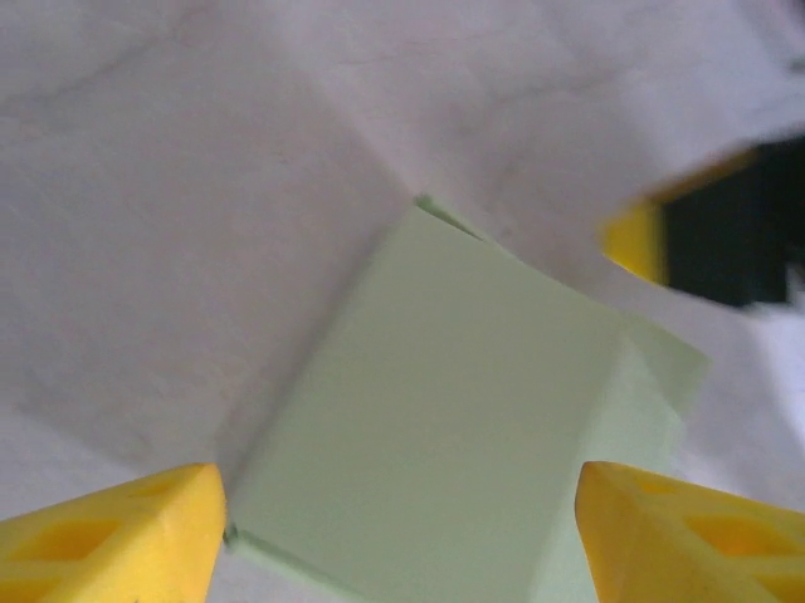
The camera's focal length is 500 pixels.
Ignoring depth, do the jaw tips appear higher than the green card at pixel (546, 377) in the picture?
no

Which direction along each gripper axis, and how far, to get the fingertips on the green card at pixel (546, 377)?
right 56 mm, down 34 mm, forward 86 mm

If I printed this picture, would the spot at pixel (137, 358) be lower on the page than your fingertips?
no

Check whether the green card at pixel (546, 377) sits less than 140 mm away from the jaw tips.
yes

